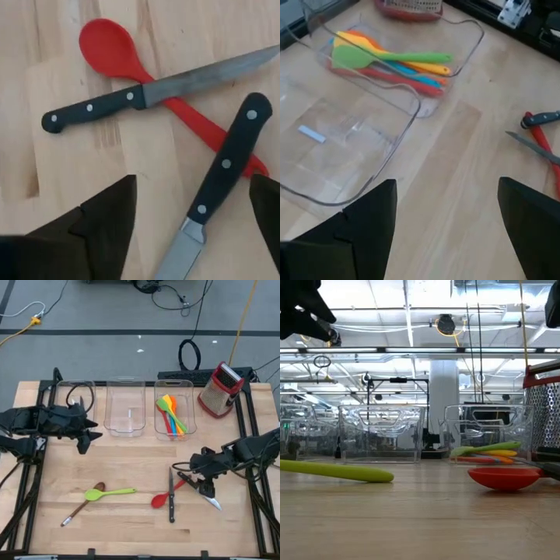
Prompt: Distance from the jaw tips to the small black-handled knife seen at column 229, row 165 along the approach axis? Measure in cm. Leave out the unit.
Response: 5.6

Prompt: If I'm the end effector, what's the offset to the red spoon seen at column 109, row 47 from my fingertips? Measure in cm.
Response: left by 6.3, then up by 5.6, then forward by 14.1

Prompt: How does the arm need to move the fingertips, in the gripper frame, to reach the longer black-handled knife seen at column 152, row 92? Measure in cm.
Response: left by 2.3, then up by 2.1, then forward by 10.6

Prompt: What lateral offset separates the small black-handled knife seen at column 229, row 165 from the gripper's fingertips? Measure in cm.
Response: right by 3.0

